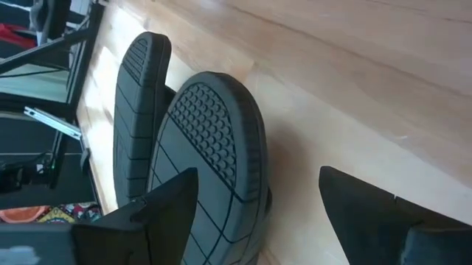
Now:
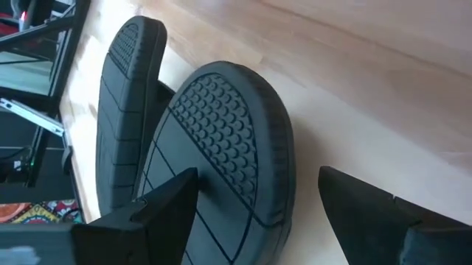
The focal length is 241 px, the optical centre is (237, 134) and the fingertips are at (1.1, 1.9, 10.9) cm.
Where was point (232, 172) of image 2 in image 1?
[217, 161]
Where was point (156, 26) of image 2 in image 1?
[162, 41]
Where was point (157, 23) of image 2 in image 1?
[163, 38]
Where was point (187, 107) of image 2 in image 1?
[182, 111]
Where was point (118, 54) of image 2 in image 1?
[131, 65]
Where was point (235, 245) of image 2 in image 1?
[223, 219]
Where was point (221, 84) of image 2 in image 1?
[207, 91]
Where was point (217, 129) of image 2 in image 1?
[205, 128]
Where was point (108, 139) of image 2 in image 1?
[124, 138]
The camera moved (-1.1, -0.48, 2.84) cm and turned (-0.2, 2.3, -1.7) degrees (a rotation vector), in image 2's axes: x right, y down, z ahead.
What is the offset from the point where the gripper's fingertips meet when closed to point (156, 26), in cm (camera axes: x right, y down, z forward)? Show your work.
Same point in image 1: (162, 41)
Lens distortion: small
Corrected for the turn = (162, 41) rotated by (0.2, -2.3, 1.7) degrees = (154, 36)
Shift in y = 36 - 26 = 10 px
Pixels from centre = 36 - 134 = -98 px
Depth = (focal length × move down - pixels from centre × move ahead) / shift = (241 × (-0.48) - (-98) × 2.84) / 10 = (-115.68 - (-278.32)) / 10 = 162.64 / 10 = 16.3 cm
Right of the camera = (x - centre x) × depth / focal length = (156 - 237) × 16.3 / 241 = -5.5 cm
Down from the camera = (y - centre y) × depth / focal length = (26 - 134) × 16.3 / 241 = -7.3 cm
Offset = (right, down, depth) - fingertips = (-5.5, -7.3, 16.3) - (1.1, 1.9, 10.9) = (-6.6, -9.2, 5.4) cm
Between the fingers? no
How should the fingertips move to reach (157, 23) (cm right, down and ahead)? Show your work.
Same point in image 1: (163, 38)
Lens distortion: small
Corrected for the turn = (163, 38) rotated by (0.2, -2.3, 1.7) degrees = (155, 33)
Shift in y = 33 - 23 = 10 px
Pixels from centre = 33 - 134 = -101 px
Depth = (focal length × move down - pixels from centre × move ahead) / shift = (241 × (-0.48) - (-101) × 2.84) / 10 = (-115.68 - (-286.84)) / 10 = 171.16 / 10 = 17.1 cm
Right of the camera = (x - centre x) × depth / focal length = (157 - 237) × 17.1 / 241 = -5.7 cm
Down from the camera = (y - centre y) × depth / focal length = (23 - 134) × 17.1 / 241 = -7.9 cm
Offset = (right, down, depth) - fingertips = (-5.7, -7.9, 17.1) - (1.1, 1.9, 10.9) = (-6.8, -9.8, 6.2) cm
Between the fingers? no
